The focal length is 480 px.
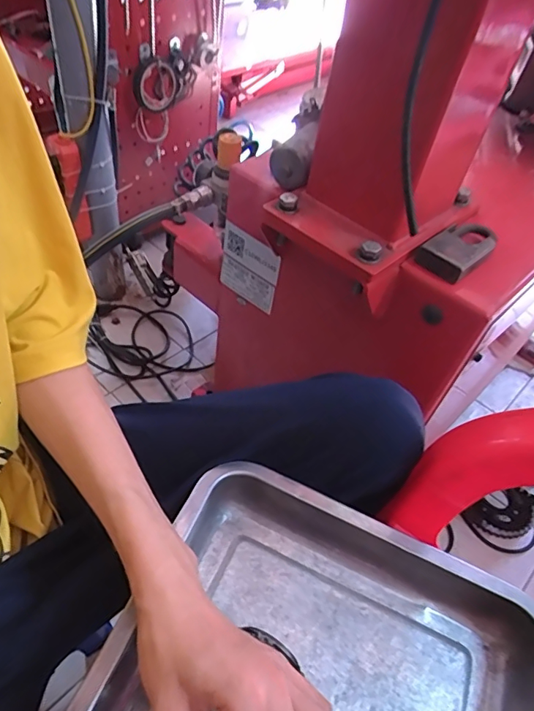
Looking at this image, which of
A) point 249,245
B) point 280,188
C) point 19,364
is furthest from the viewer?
point 249,245

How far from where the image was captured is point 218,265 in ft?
2.46

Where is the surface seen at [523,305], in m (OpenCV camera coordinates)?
(0.659, -0.123, 1.295)

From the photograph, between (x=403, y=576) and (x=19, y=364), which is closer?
(x=19, y=364)

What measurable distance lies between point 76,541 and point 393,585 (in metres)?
0.26

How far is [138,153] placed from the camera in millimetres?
1180

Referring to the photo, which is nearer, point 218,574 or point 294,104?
point 218,574

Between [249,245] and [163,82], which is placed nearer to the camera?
[249,245]

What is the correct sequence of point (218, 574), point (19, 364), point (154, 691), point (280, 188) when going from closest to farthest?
1. point (154, 691)
2. point (19, 364)
3. point (218, 574)
4. point (280, 188)

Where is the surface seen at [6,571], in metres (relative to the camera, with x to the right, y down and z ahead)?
(-0.204, 0.170, 0.354)

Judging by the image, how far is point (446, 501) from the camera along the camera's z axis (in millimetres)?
374

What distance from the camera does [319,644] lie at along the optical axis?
13.76 inches

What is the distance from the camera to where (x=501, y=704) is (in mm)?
343

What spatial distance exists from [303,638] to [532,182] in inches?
29.68

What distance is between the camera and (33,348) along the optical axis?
333 millimetres

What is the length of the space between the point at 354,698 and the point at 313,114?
1.877ft

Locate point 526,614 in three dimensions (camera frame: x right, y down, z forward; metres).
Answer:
(0.193, 0.194, 0.353)

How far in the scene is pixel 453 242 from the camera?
0.51 m

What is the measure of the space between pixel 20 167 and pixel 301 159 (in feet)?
1.05

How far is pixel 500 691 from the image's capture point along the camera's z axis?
348 mm

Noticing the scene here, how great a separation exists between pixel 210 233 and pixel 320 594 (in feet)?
1.88

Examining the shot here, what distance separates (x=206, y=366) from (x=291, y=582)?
0.75 metres

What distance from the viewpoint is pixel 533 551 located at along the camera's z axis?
2.966 feet
